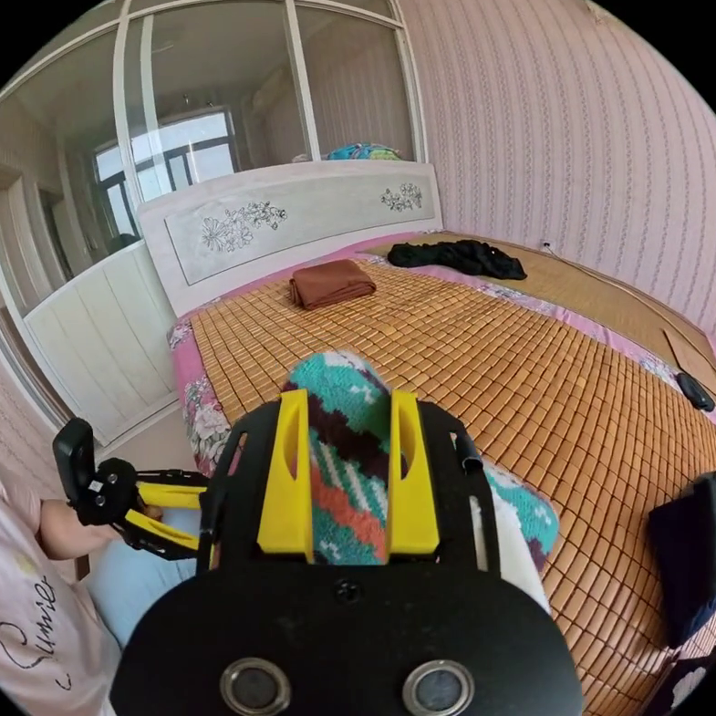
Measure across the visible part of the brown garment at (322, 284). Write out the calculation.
True size ≈ 25.0 cm
Endpoints: (290, 293), (365, 274)
Size in pixels = √((365 - 290)² + (293 - 274)²) = 77 px
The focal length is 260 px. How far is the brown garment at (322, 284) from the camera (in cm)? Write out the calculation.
Distance = focal length · true size / size in pixels = 260 · 25.0 / 77 = 84.4 cm
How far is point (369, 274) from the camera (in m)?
0.97
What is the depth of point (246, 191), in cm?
90.8
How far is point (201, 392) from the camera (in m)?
0.53
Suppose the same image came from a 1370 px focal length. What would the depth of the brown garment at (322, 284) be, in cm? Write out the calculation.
Distance = focal length · true size / size in pixels = 1370 · 25.0 / 77 = 444.8 cm
